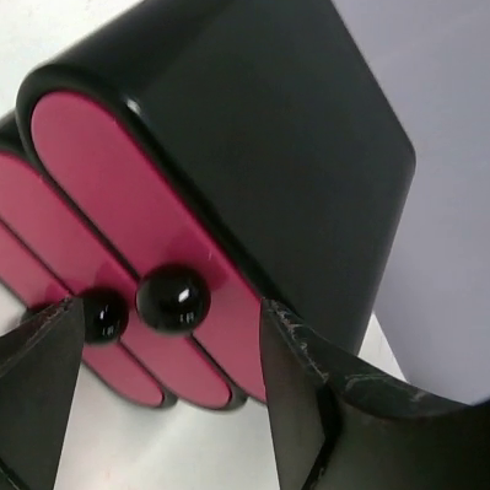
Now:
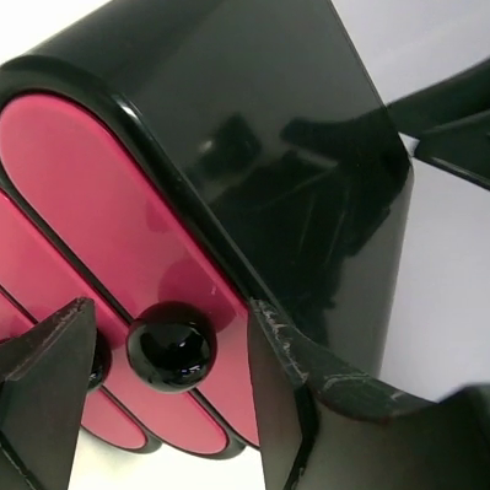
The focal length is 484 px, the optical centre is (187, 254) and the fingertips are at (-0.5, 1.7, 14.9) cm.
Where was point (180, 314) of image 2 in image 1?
[180, 274]
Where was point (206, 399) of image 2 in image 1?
[208, 352]
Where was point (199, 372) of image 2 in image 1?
[195, 319]
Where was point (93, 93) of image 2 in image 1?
[105, 93]
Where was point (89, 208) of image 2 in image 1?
[105, 186]
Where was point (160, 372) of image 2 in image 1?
[163, 320]
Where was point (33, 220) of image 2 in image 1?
[61, 197]
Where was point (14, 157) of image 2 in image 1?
[45, 145]
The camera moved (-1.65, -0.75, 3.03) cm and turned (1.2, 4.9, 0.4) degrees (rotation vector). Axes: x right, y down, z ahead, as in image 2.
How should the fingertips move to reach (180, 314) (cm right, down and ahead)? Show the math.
Same point in image 1: (180, 274)
Lens distortion: small
Corrected for the turn = (180, 274) rotated by (-1.2, -4.9, -0.4) degrees = (139, 284)
Parallax in x = 139 - 180 = -41 px
Pixels from centre = 139 - 187 = -48 px
Depth = (focal length × move right - pixels from centre × move ahead) / parallax = (484 × (-1.65) - (-48) × 3.03) / (-41) = (-798.6 - (-145.44)) / (-41) = -653.16 / (-41) = 15.9 cm
Right of the camera = (x - centre x) × depth / focal length = (180 - 187) × 15.9 / 484 = -0.2 cm
Down from the camera = (y - centre y) × depth / focal length = (314 - 254) × 15.9 / 484 = 2.0 cm
From the fingertips = (right, down, depth) - fingertips = (-0.2, 2.0, 15.9) - (-0.5, 1.7, 14.9) = (0.3, 0.3, 1.0) cm
Is that point where the fingertips would close? maybe
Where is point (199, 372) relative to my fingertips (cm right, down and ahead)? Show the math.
Same point in image 1: (195, 319)
Lens distortion: small
Corrected for the turn = (195, 319) rotated by (-1.2, -4.9, -0.4) degrees = (154, 330)
Parallax in x = 154 - 199 = -45 px
Pixels from centre = 154 - 187 = -33 px
Depth = (focal length × move right - pixels from centre × move ahead) / parallax = (484 × (-1.65) - (-33) × 3.03) / (-45) = (-798.6 - (-99.99)) / (-45) = -698.61 / (-45) = 15.5 cm
Right of the camera = (x - centre x) × depth / focal length = (199 - 187) × 15.5 / 484 = 0.4 cm
Down from the camera = (y - centre y) × depth / focal length = (372 - 254) × 15.5 / 484 = 3.8 cm
From the fingertips = (right, down, depth) - fingertips = (0.4, 3.8, 15.5) - (-0.5, 1.7, 14.9) = (0.9, 2.1, 0.6) cm
Is that point where the fingertips would close? maybe
